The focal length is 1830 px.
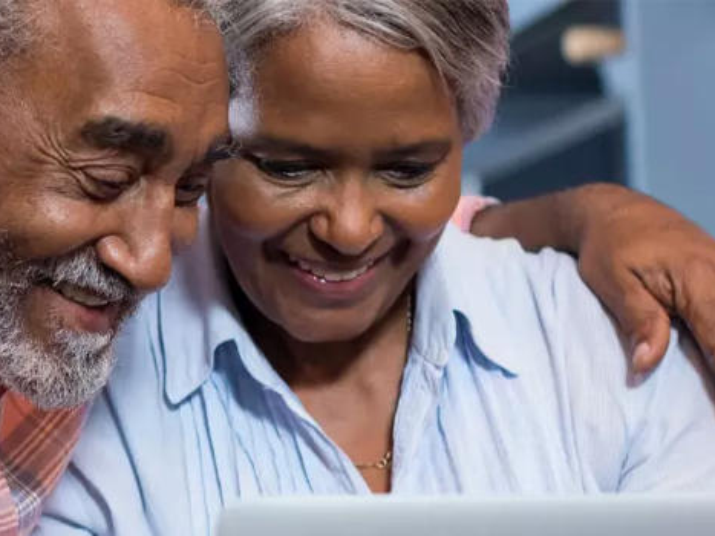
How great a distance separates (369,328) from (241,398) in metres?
0.17

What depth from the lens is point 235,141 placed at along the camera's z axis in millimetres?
1565

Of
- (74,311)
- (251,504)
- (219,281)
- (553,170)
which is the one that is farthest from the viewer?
(553,170)

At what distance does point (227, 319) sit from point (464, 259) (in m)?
0.25

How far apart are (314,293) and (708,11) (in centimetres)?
169

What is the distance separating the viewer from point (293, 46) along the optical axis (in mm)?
1549

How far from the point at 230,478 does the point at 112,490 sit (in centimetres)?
11

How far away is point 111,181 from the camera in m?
1.37

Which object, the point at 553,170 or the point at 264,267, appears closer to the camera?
the point at 264,267

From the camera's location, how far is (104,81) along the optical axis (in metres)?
1.37

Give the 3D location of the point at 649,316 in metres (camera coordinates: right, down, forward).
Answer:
(0.26, 0.04, 1.61)

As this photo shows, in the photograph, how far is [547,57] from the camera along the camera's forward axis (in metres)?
3.62

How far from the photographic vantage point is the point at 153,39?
1.39 m

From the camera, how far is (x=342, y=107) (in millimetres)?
1526

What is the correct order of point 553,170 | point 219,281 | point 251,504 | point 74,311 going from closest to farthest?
point 251,504 → point 74,311 → point 219,281 → point 553,170

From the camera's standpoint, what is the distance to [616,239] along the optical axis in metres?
1.68

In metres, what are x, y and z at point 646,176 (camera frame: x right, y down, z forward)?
(0.49, -0.15, 3.08)

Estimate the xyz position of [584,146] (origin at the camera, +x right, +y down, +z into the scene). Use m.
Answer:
(0.48, -0.26, 3.87)

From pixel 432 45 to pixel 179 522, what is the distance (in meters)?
0.46

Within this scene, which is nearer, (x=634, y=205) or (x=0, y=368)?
(x=0, y=368)

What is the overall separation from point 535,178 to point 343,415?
236 centimetres

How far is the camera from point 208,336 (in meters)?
1.63
